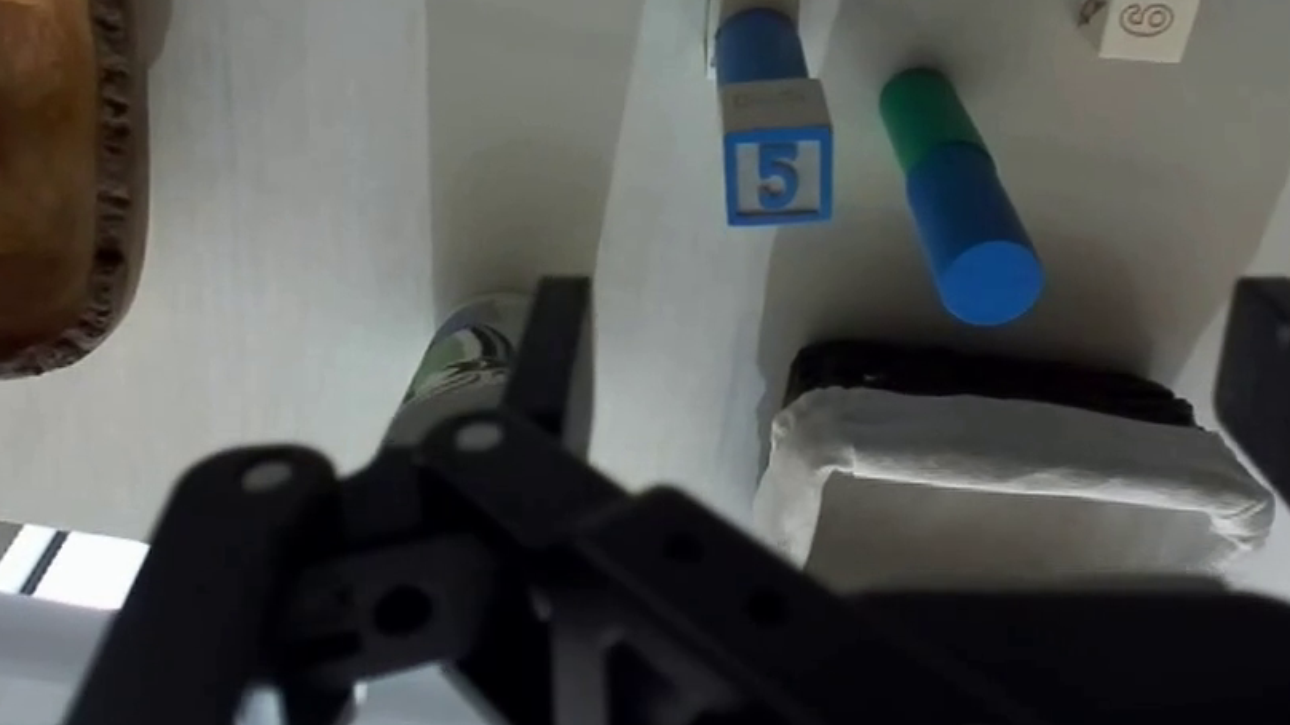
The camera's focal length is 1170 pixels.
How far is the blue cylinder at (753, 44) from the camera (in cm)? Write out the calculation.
Real span ≈ 2.6 cm
Edges: (714, 49), (798, 40)
Span in the image = √((798 - 714)² + (49 - 40)²) = 84 px
Depth = focal length × real span / span in the image = 1170 × 2.6 / 84 = 36.2 cm
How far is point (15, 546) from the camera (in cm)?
58.7
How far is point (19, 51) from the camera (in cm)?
40.4
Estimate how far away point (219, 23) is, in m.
0.416
